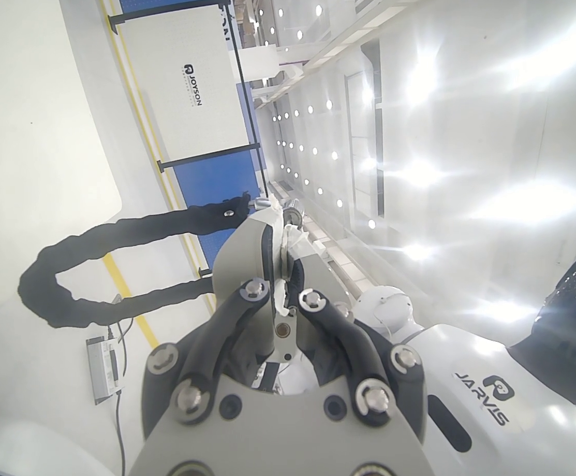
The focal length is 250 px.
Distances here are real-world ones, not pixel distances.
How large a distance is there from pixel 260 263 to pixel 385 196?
19.076 ft

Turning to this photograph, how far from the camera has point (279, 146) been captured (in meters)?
7.603

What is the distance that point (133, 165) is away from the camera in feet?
7.535

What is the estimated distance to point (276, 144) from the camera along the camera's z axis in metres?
7.578

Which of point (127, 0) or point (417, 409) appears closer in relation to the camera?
point (417, 409)

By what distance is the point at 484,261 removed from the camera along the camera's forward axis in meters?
3.788

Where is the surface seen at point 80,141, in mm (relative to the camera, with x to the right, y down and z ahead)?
(-397, -185, 448)

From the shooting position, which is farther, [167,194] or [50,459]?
[167,194]

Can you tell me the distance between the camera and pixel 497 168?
3.354m

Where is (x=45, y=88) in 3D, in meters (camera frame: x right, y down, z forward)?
(-0.397, -0.243, 0.366)

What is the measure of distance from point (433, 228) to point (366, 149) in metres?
2.305

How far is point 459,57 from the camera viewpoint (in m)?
3.411

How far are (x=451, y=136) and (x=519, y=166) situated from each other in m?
1.091

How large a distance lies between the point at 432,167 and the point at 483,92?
1280 millimetres

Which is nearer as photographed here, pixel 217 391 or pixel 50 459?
pixel 217 391

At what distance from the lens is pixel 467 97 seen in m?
3.479

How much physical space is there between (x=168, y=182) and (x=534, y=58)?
4684mm

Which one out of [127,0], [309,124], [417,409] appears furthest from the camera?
[309,124]

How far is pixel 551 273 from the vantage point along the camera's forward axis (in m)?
2.973

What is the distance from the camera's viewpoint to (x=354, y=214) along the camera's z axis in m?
6.532

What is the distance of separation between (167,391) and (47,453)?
2.557 feet

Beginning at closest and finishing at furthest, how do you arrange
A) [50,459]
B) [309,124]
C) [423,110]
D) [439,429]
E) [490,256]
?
[439,429]
[50,459]
[490,256]
[423,110]
[309,124]

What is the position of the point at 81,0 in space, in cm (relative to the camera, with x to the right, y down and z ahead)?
(-165.5, -190.1, 172.6)
